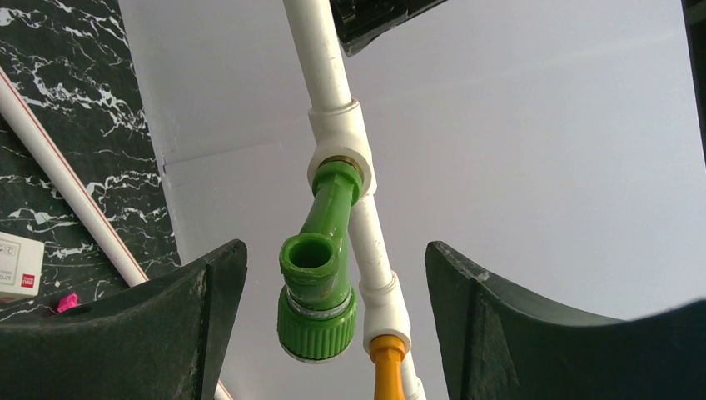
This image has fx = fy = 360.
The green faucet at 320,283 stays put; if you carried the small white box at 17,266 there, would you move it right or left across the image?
Right.
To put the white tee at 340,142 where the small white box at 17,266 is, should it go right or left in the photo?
Left.
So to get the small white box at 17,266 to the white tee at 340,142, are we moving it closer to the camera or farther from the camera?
Closer.
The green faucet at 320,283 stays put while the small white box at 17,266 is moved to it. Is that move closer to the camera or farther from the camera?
Closer.
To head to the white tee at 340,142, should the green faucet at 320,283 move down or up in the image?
Up.
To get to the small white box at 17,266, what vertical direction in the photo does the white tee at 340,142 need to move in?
Down.
